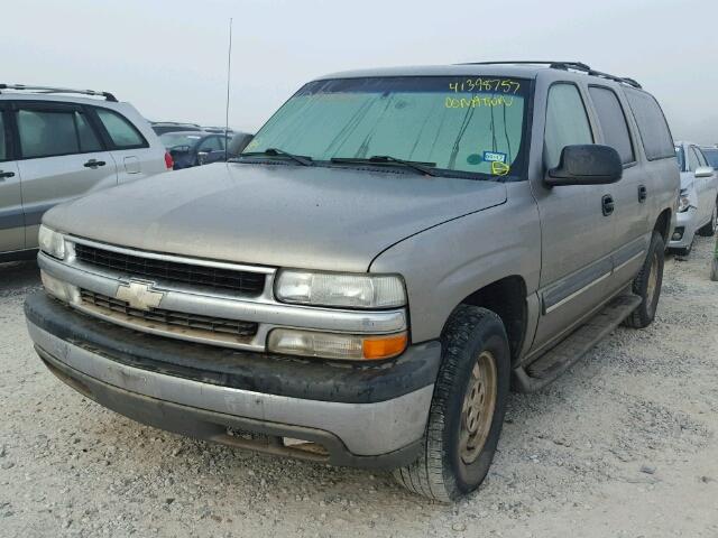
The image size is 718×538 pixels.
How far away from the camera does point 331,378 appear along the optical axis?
2268 millimetres

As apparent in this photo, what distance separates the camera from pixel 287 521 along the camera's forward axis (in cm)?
271

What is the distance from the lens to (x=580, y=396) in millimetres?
4125

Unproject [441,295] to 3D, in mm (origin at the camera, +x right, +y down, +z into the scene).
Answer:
(296, 95, 2488)

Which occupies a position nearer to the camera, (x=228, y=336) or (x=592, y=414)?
(x=228, y=336)

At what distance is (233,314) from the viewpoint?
92.7 inches

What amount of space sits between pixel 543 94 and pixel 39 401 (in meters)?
3.10

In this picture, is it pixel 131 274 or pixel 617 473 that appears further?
pixel 617 473

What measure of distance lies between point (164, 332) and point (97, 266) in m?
0.49

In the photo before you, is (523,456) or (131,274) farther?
(523,456)

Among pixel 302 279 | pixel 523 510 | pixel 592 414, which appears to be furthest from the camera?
pixel 592 414

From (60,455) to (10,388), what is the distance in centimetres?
97

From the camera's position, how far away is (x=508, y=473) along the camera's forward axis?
3166 millimetres

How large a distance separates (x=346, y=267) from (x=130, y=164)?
530 cm

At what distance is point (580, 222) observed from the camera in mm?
3627

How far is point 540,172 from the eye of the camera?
3.29 meters

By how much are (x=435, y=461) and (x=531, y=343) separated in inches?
39.4

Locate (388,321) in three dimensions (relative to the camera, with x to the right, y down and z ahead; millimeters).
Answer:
(98, 172, 2289)

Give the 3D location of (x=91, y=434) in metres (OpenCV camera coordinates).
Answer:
(-1.29, 0.80, 3.35)

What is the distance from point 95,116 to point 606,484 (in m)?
5.81

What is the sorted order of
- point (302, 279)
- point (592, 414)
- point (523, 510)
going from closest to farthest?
point (302, 279) → point (523, 510) → point (592, 414)

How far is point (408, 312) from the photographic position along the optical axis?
7.72 feet

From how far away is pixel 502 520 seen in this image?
2.79 metres
